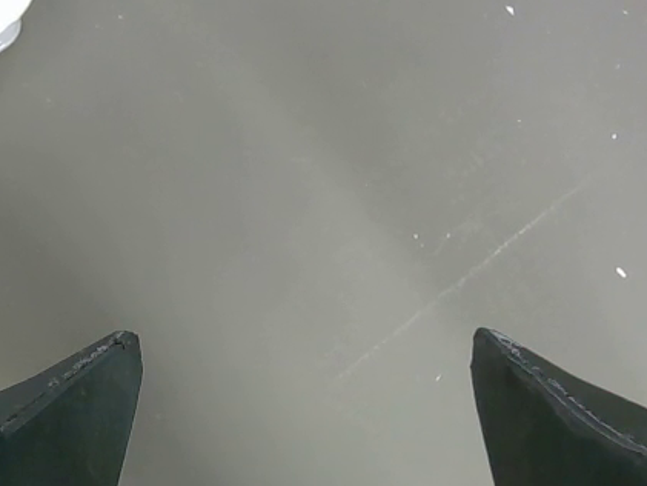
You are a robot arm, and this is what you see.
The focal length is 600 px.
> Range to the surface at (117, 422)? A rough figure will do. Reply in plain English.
Around 128 millimetres.
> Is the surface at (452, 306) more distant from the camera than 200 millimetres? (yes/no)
yes
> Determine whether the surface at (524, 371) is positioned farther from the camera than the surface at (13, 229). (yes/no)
no
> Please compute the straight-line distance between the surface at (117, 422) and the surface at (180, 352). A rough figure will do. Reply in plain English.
247 millimetres
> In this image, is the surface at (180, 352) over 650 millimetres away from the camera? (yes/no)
no
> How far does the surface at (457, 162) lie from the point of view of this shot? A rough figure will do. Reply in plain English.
Its depth is about 391 millimetres.
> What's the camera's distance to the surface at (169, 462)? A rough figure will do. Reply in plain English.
369 millimetres.
